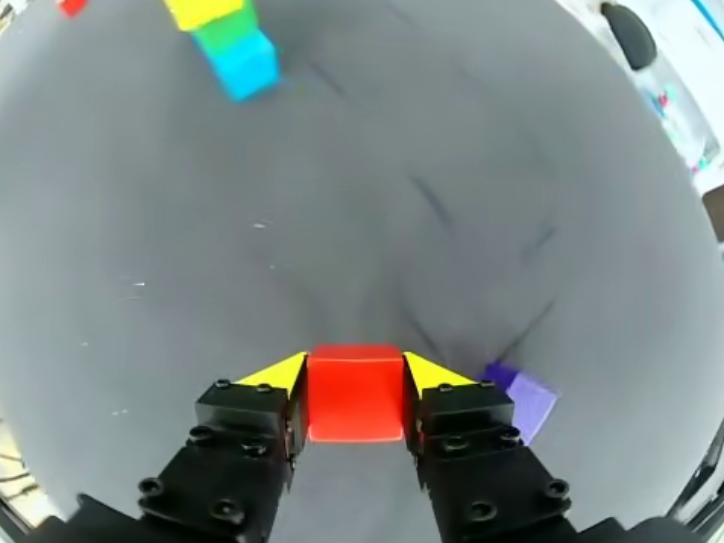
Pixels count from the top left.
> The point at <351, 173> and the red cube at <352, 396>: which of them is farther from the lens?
The point at <351, 173> is the farther one.
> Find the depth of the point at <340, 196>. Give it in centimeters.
Its depth is about 15.8 cm.
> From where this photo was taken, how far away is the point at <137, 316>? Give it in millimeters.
That's 142 mm.
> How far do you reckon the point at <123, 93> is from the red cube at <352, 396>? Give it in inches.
My estimate is 9.4 in.
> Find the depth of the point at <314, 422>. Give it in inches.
Roughly 3.8 in from the viewpoint.
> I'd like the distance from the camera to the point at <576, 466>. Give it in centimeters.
About 15.3 cm.
